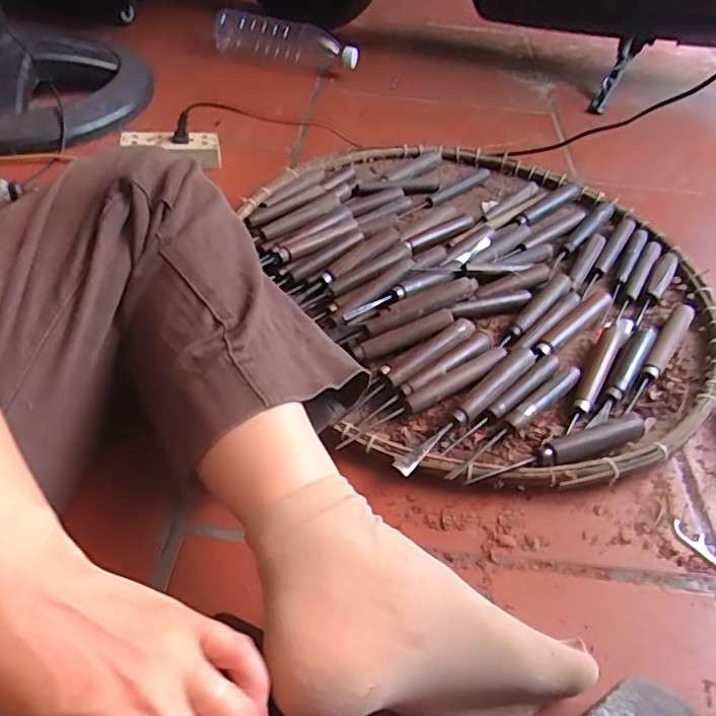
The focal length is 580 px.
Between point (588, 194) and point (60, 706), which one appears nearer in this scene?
point (60, 706)

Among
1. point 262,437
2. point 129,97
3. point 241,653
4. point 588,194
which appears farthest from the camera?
point 129,97

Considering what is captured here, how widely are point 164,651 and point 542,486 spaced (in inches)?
12.92

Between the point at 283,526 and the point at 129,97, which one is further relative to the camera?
the point at 129,97

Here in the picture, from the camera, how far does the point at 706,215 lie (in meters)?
0.870

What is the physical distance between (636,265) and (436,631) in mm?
528

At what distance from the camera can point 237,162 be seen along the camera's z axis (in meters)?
0.910

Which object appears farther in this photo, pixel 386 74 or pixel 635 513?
pixel 386 74

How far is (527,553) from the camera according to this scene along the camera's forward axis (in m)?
0.439

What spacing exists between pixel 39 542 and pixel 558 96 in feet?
3.556

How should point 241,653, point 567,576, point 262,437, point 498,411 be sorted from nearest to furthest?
point 241,653, point 262,437, point 567,576, point 498,411

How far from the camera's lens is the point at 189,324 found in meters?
0.390

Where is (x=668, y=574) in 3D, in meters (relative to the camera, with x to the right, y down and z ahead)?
(0.234, 0.163, 0.434)

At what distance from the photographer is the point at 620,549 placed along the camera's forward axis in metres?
0.444

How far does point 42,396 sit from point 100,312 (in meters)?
0.068

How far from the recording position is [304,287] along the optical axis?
614 mm

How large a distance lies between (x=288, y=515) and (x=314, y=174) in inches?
21.83

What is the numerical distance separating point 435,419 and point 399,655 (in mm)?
261

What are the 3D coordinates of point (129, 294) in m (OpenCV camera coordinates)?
(-0.163, -0.045, 0.410)

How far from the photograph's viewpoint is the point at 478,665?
1.024ft

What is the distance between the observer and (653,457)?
47.8cm

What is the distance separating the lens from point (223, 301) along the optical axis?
0.401 metres

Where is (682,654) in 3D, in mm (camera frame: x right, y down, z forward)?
(220, 202, 391)
